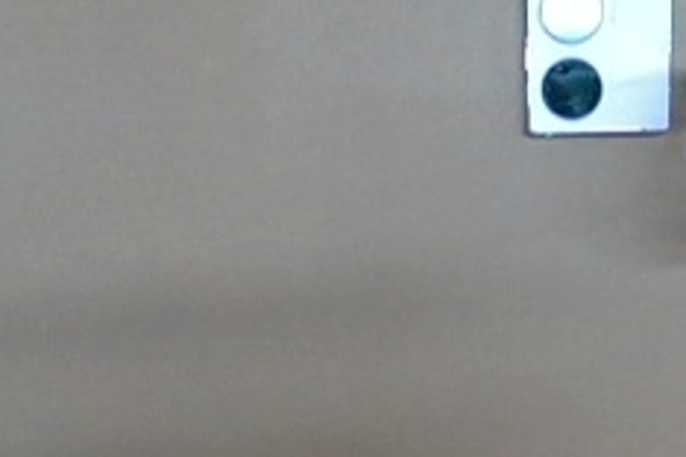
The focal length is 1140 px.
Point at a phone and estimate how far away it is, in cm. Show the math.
Position in the image: (599, 51)
Endpoints: (526, 51), (672, 51)
Span in the image = 672 - 526 = 146 px
Real span ≈ 7.7 cm
Depth = focal length · real span / span in the image = 1140 · 7.7 / 146 = 60.1 cm
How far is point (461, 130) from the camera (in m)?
0.611
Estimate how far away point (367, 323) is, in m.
0.631
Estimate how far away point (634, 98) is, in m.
0.601
